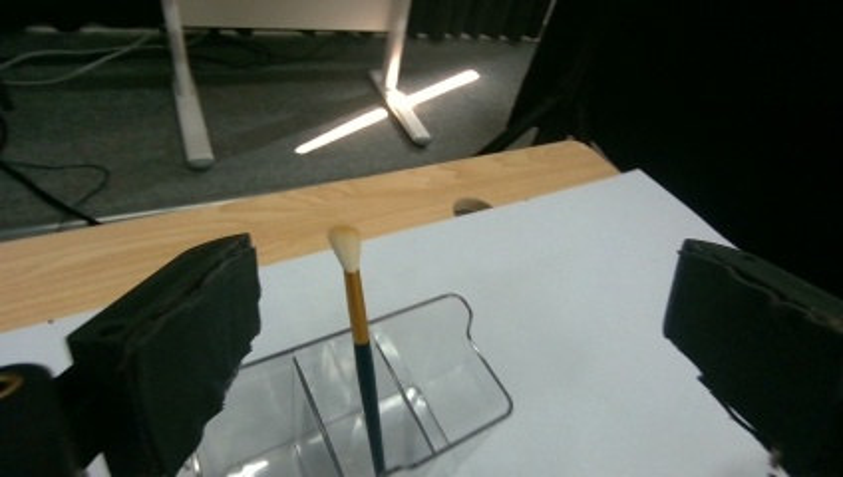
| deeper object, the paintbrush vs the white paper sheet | The white paper sheet |
